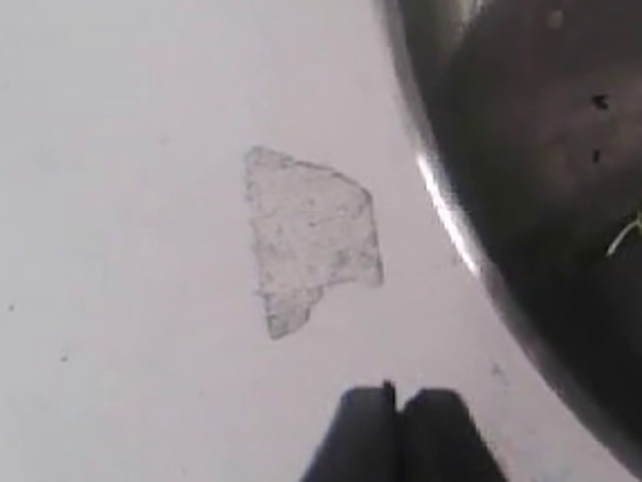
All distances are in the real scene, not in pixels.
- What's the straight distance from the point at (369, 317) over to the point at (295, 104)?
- 39 millimeters.
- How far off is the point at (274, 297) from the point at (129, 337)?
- 24 millimeters.
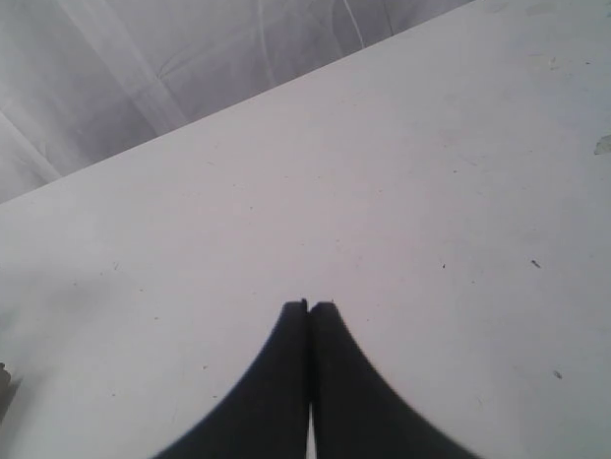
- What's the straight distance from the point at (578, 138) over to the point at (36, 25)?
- 692 millimeters.
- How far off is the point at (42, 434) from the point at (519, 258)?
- 333 millimeters.
